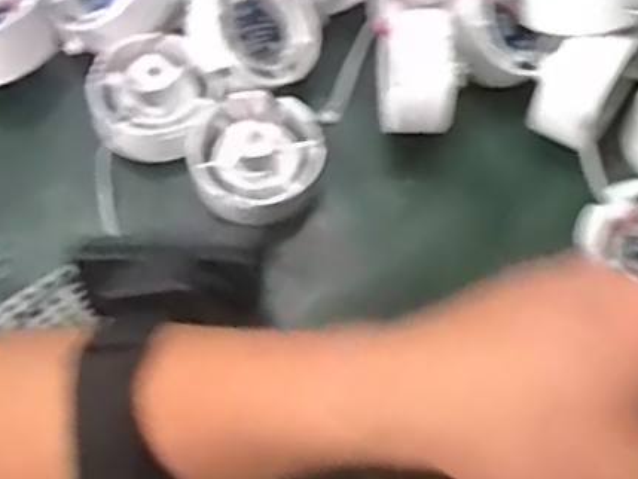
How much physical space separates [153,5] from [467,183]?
166mm

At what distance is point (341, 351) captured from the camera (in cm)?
27.6

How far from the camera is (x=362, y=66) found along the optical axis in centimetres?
42.3

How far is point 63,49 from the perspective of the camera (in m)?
0.391

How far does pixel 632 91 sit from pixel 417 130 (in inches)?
3.96

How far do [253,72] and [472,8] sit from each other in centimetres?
10.4

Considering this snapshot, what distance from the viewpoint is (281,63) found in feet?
1.310

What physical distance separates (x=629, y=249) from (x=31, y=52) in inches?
10.75

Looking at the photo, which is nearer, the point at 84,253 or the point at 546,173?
the point at 84,253

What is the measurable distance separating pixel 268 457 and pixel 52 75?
220 millimetres

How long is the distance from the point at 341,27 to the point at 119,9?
107 mm

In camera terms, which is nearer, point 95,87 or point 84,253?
point 84,253

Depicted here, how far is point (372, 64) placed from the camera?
0.421 m

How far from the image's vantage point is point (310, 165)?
376mm

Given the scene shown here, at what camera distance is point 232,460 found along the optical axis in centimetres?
27.5

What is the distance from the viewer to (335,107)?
0.414 metres

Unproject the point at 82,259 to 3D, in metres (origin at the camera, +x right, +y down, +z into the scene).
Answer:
(-0.087, 0.007, 0.327)

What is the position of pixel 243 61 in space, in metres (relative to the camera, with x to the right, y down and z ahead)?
(-0.033, -0.078, 0.384)

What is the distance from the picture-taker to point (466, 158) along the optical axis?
400mm

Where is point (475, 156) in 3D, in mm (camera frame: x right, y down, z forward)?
(72, -38, 399)
